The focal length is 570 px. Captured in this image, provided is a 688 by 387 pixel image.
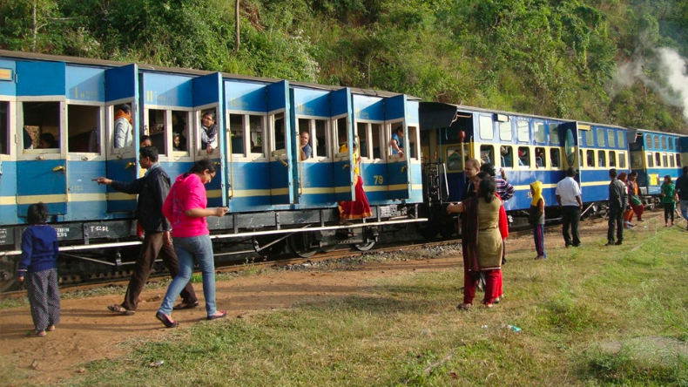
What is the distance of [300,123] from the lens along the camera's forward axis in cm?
1116

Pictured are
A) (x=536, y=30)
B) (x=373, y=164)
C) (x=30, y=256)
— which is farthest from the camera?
(x=536, y=30)

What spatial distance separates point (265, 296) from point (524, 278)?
3849 millimetres

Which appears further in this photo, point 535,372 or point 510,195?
point 510,195

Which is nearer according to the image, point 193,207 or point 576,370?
point 576,370

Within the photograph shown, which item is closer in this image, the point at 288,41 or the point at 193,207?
the point at 193,207

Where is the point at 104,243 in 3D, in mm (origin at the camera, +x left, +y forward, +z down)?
(3741, 8828, 781)

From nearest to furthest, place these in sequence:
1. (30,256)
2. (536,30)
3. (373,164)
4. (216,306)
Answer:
1. (30,256)
2. (216,306)
3. (373,164)
4. (536,30)

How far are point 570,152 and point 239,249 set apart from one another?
11368 mm

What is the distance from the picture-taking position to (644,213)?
23.4 metres

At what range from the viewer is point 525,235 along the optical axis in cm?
1538

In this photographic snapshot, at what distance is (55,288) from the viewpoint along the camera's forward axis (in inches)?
229

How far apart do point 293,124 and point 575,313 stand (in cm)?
623

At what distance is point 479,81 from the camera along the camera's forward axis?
1055 inches

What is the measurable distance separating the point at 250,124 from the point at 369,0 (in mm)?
19499

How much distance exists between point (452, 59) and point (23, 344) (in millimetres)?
25125

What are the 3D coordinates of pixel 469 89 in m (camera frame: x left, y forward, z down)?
(-5.70, 25.64, -4.71)

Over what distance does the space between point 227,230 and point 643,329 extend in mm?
6832

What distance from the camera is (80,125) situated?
8.82 m

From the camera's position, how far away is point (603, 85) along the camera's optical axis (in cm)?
4103

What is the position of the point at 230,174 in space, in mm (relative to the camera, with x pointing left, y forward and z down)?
(1976, 9844, -326)

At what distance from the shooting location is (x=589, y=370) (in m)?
4.61

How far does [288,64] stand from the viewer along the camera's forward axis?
2016 cm
